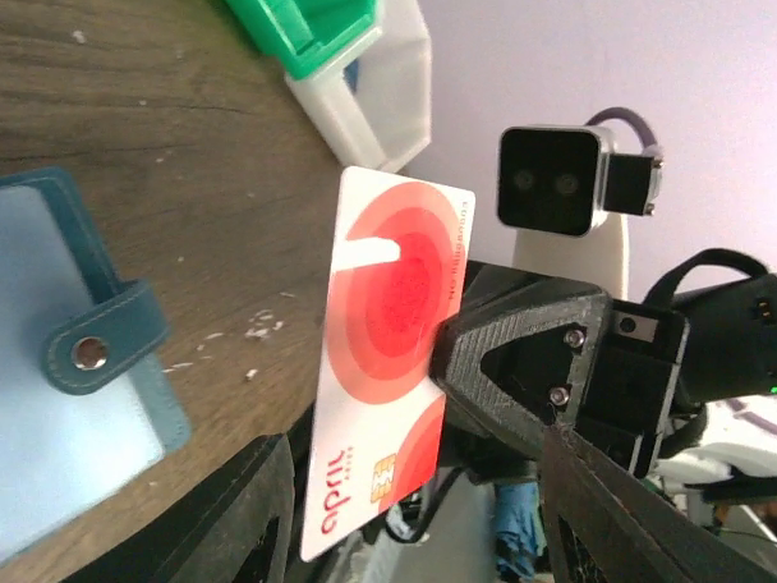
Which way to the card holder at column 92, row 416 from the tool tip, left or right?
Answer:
Left
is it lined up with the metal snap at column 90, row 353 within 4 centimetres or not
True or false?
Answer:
False
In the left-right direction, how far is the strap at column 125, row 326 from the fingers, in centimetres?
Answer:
9.0 centimetres to the left
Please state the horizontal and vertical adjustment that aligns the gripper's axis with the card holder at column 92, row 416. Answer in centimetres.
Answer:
9.8 centimetres to the left, 2.8 centimetres down
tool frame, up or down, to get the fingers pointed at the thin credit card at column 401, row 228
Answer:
Up
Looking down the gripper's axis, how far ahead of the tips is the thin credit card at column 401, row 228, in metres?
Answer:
Approximately 0.035 metres
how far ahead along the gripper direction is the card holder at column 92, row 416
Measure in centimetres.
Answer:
Approximately 4.7 centimetres
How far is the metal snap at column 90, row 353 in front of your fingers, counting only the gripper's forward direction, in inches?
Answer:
Approximately 1.9 inches
